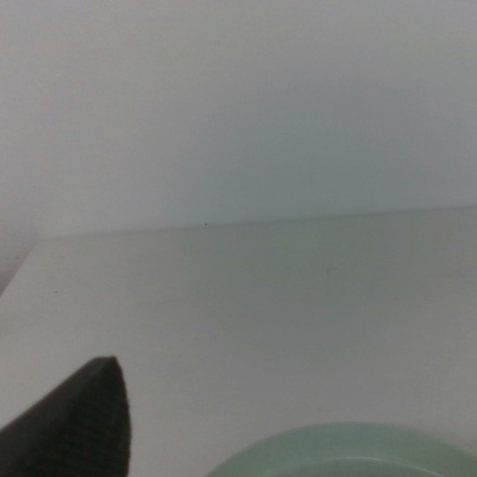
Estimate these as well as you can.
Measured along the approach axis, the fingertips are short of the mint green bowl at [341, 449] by 0.18 metres.
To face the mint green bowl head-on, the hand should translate 0.02 metres to the right and 0.17 metres down.
